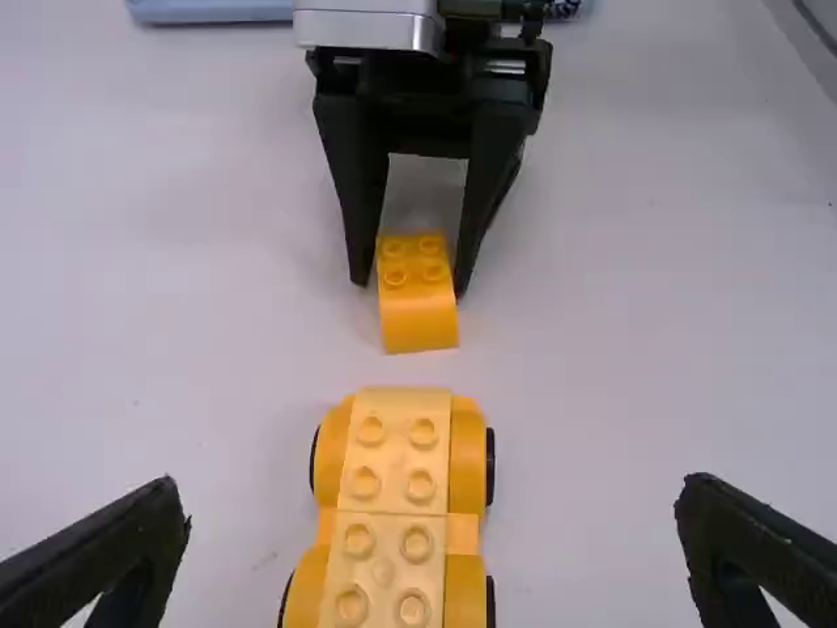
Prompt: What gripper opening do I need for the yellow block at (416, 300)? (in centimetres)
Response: 3.1 cm

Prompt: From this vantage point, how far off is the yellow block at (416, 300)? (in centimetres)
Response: 21.3 cm

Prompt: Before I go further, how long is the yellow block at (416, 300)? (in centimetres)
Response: 5.2 cm

